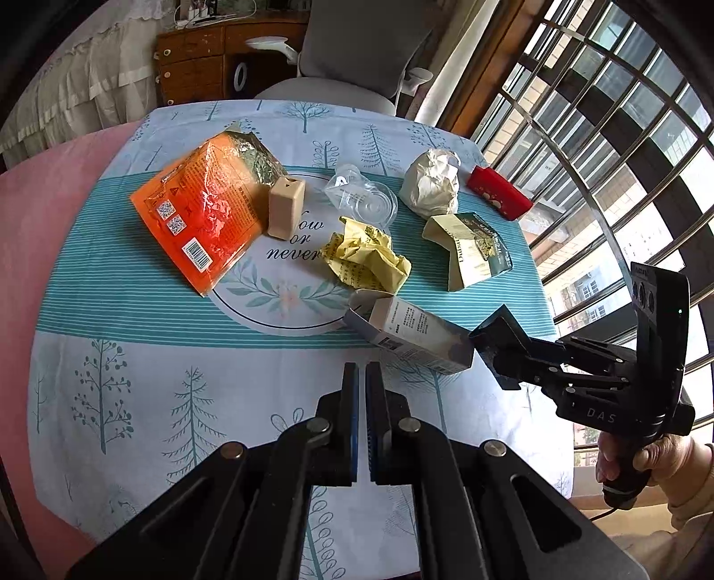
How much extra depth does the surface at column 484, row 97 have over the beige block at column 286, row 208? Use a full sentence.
The camera's distance to the surface at column 484, row 97 is greater than its distance to the beige block at column 286, row 208 by 52.8 centimeters.
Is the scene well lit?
Yes, it is bright, with daylight coming through the window.
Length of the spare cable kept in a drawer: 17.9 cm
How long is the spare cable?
The spare cable is 17.9 cm long, according to the given note.
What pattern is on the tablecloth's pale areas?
They are printed with teal trees and plants.
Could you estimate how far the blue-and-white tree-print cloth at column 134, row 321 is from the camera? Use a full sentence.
Seen from the camera, the blue-and-white tree-print cloth at column 134, row 321 lies at a depth of 18.9 centimeters.
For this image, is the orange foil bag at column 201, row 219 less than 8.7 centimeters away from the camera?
no
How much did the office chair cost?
I can't tell the chair's price from the photo.
